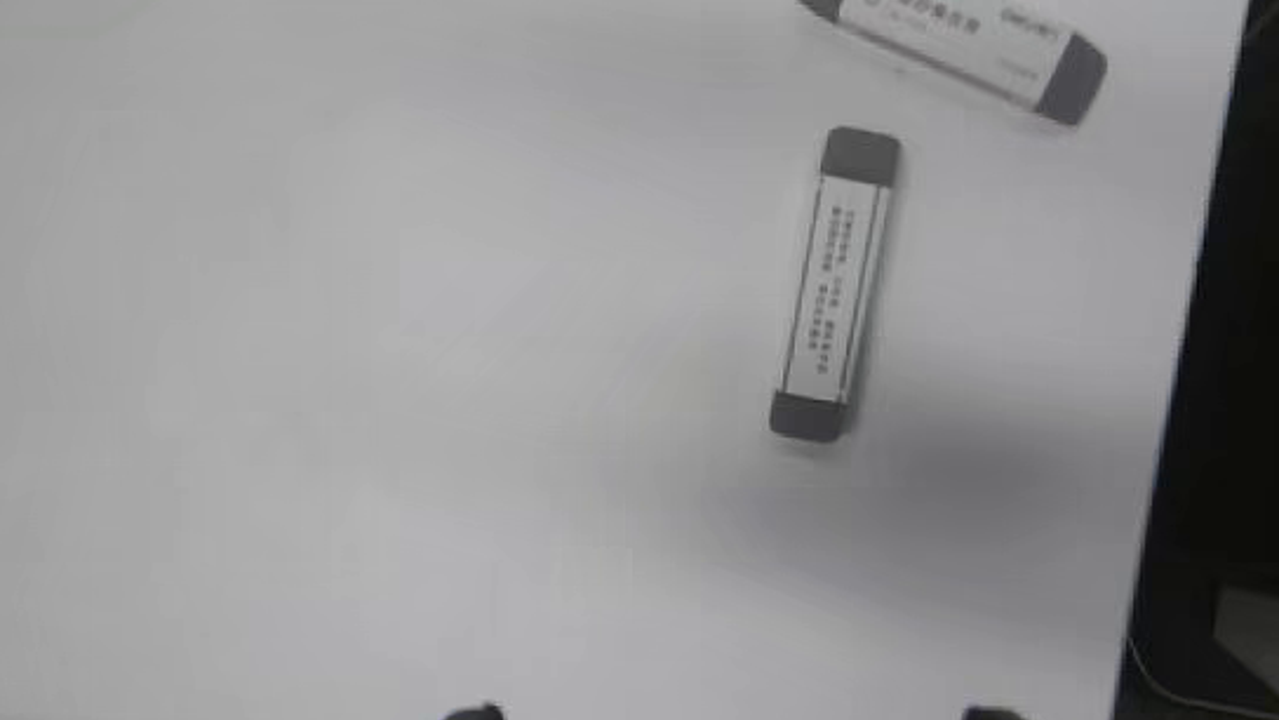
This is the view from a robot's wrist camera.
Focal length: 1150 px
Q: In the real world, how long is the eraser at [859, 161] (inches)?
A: 2.6
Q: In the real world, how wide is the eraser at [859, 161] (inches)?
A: 0.6
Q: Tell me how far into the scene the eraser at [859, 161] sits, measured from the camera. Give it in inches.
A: 9.6
